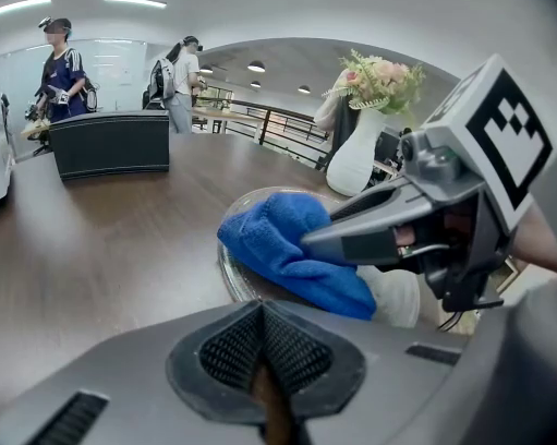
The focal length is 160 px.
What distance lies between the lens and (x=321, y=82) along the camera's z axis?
3.540 m

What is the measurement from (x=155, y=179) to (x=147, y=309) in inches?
8.32

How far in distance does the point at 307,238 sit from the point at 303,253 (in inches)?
0.55

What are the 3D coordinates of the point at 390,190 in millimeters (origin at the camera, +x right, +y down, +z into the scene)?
(97, -27, 129)

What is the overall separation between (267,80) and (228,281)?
17.978 ft

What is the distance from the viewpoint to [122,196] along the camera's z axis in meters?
0.161

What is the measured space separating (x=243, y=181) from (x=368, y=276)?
24.7 centimetres

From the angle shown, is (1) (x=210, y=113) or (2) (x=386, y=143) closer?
(1) (x=210, y=113)

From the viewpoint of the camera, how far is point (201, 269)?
131mm

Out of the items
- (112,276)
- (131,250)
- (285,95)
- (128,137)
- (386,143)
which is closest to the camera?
(112,276)

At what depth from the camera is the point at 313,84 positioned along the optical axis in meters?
3.628

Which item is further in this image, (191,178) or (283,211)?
(191,178)

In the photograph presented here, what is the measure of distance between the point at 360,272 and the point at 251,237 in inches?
5.60

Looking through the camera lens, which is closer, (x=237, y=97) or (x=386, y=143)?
(x=386, y=143)

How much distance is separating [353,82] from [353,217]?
324 millimetres

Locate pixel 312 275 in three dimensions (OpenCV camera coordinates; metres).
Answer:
(0.024, 0.038, 0.115)

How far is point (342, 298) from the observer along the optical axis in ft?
0.369

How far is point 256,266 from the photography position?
0.130 metres

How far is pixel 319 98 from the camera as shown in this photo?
151.29 inches

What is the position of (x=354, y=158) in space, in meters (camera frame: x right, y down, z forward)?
(0.173, -0.141, 0.343)

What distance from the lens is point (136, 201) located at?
0.166 metres

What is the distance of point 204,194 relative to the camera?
0.221 metres

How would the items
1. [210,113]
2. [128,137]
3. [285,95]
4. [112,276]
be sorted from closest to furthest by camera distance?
1. [112,276]
2. [128,137]
3. [210,113]
4. [285,95]
